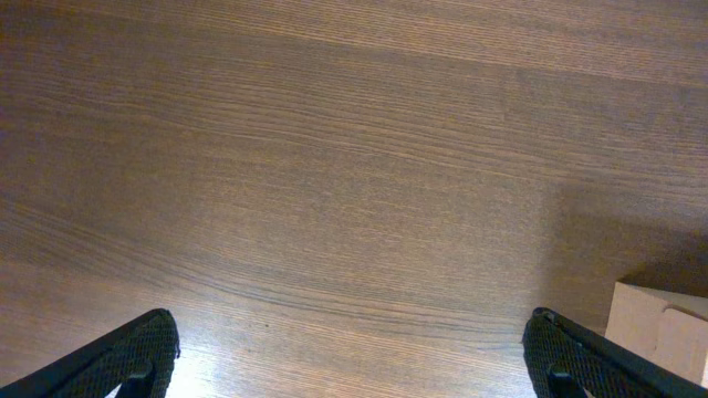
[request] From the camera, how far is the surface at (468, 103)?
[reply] 0.343 m
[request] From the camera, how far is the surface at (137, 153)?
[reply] 0.373 m
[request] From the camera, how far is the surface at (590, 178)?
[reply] 0.335 m
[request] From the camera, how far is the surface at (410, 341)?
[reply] 0.352 m
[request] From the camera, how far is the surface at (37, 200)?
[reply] 0.385 m
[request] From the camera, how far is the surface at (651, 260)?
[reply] 0.332 m
